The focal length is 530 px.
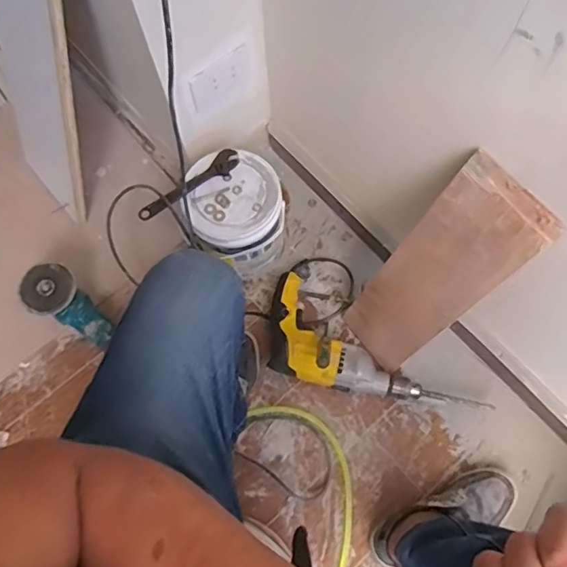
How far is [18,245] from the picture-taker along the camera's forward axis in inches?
42.66

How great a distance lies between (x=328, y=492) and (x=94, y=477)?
68.7 cm

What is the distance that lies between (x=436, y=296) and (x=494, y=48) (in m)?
0.386

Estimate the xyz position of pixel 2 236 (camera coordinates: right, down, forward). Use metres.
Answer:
(-0.569, -0.096, 1.089)

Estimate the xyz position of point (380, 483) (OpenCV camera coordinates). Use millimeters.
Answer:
(171, 352, 951)

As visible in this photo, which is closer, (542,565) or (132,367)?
(542,565)

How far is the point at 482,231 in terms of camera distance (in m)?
0.681

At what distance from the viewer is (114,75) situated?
1.129m

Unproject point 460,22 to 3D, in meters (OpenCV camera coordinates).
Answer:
(0.186, -0.275, 0.550)

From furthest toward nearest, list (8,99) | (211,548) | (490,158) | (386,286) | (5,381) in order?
(8,99) → (5,381) → (386,286) → (490,158) → (211,548)

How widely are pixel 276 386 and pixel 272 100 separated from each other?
1.806ft

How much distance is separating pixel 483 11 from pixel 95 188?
0.843m

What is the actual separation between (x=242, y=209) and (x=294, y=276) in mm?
190

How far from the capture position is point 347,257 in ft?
3.553

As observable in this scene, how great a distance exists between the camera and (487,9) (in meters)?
0.513

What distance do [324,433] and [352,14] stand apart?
687 mm

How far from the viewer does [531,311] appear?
706 mm

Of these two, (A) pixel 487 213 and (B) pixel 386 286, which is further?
(B) pixel 386 286

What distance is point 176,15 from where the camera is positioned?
2.390ft

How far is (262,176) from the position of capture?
906 millimetres

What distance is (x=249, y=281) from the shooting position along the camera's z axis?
3.528 feet

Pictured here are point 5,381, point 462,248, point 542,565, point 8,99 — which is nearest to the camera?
point 542,565

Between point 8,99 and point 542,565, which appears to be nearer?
point 542,565
